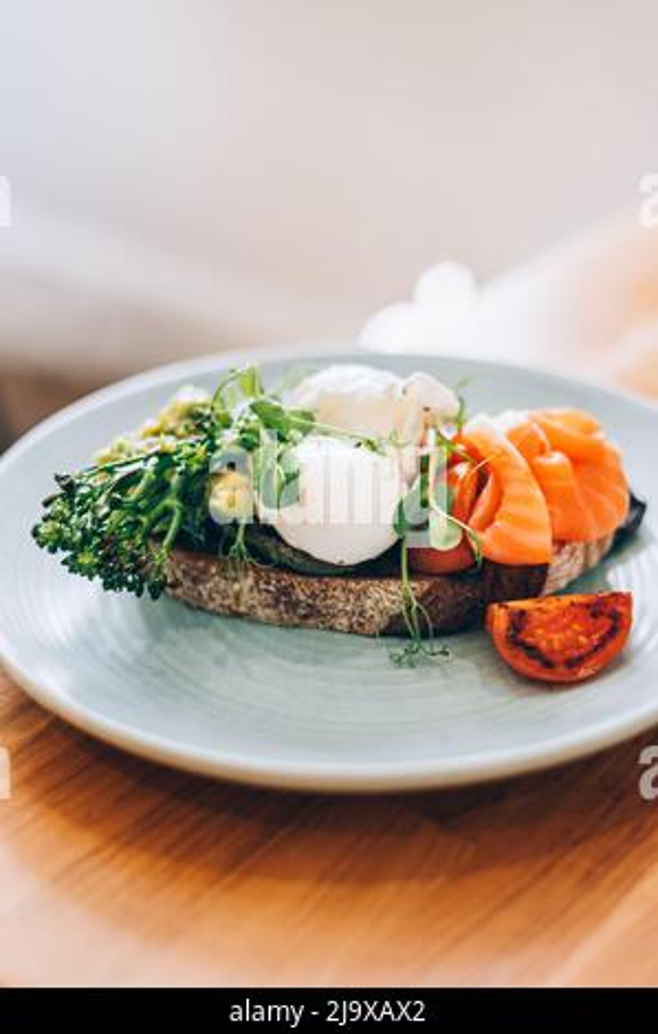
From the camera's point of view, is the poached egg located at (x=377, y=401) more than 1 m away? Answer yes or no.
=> No.
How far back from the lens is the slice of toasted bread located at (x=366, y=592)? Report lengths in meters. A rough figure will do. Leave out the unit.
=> 0.60
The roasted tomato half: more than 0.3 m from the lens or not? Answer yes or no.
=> Yes.
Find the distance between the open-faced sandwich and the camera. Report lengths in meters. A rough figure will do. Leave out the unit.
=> 0.59
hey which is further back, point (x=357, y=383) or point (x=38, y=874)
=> point (x=357, y=383)
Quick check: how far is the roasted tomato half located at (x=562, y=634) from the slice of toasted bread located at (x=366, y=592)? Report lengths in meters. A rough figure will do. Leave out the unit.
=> 0.07
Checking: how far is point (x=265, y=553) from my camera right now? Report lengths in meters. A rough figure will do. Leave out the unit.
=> 0.61
